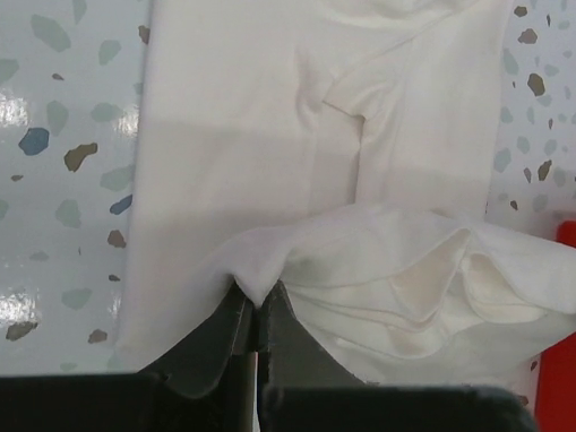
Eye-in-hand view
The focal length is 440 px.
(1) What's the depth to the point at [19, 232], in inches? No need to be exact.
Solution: 9in.
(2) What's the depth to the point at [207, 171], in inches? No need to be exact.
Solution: 10in.
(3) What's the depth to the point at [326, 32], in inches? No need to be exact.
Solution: 11in.
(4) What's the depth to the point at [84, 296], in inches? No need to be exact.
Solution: 9in.
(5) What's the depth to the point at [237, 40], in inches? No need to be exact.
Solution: 10in.
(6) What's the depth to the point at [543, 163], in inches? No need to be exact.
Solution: 14in.
